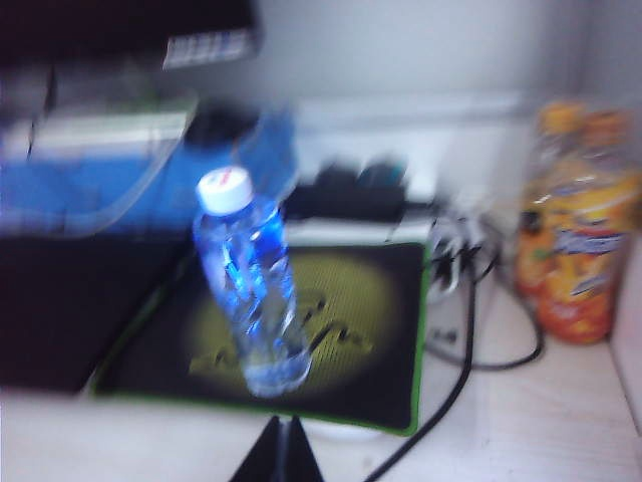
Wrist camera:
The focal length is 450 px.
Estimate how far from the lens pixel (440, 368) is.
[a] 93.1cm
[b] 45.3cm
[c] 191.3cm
[b] 45.3cm
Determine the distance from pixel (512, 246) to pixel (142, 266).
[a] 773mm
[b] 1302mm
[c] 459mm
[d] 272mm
[c] 459mm
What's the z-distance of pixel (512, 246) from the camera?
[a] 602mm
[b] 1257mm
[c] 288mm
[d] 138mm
[a] 602mm
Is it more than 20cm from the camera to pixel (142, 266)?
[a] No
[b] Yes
[b] Yes
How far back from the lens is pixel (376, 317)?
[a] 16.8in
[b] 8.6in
[a] 16.8in
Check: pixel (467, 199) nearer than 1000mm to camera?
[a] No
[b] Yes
[b] Yes
